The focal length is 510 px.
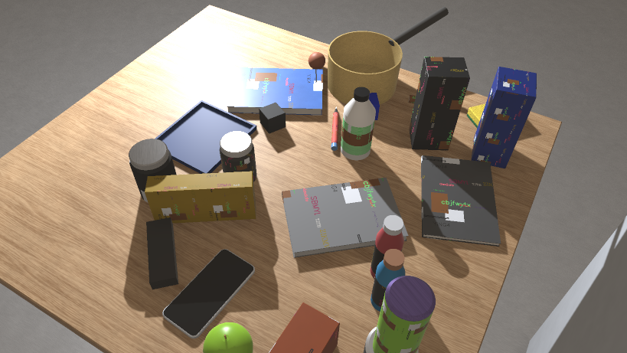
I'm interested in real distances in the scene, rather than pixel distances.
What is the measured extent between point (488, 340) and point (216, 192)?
4.244 feet

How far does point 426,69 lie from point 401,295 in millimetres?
553

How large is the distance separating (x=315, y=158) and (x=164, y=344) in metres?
0.472

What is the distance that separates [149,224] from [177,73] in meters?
0.479

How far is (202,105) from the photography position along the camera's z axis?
1.174 m

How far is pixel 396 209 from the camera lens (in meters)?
0.963

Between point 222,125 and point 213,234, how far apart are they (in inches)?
11.48

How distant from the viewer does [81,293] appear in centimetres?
85.3

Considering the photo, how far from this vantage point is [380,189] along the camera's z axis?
995mm

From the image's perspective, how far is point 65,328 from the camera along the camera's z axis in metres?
1.778

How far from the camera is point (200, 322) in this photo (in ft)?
2.670

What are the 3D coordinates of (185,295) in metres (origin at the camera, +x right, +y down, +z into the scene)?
(-0.212, 0.198, 0.845)

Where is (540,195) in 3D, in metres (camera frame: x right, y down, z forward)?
(0.982, 0.082, 2.222)

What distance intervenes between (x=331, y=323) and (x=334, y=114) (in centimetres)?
53.6

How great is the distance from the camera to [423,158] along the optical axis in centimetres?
106.3

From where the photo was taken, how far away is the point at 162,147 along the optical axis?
3.044 ft

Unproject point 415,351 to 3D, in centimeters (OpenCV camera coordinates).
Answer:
(11.8, 20.4, 59.6)

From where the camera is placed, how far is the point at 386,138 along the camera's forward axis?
1.114m
